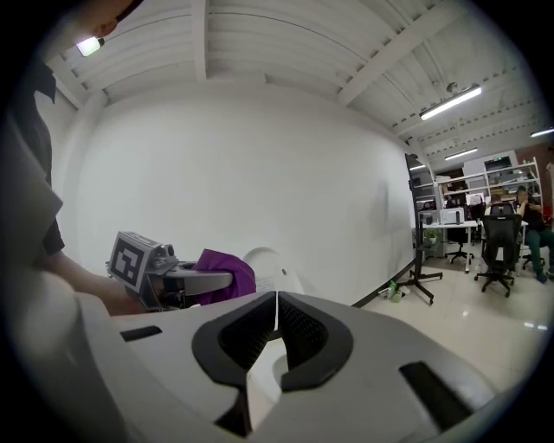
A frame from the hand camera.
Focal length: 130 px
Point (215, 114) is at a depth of 103 centimeters.
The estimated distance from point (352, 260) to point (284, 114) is 195 centimeters.
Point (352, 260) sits 149 centimeters from the camera.
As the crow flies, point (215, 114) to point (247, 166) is 69 centimeters.
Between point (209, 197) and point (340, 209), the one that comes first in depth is point (209, 197).
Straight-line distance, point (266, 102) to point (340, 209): 155 centimeters.
